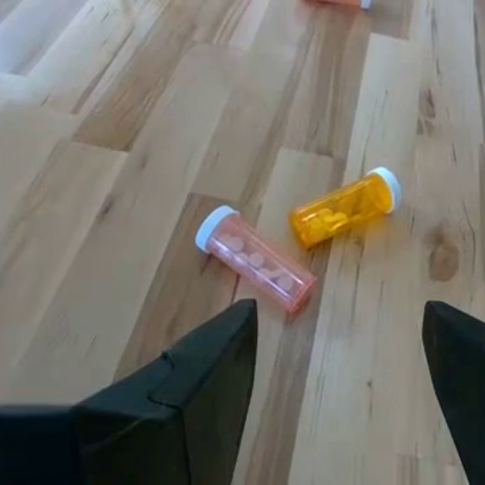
Operator: Going by the picture, should the orange bottle at pixel (x=342, y=212) be shifted left or right to make it more off-centre?
Robot: Right.
Operator: Once the picture is given a quarter turn to the right, is the pink bottle at pixel (x=257, y=264) positioned higher or lower than the orange bottle at pixel (x=342, y=212)?
Robot: Higher.
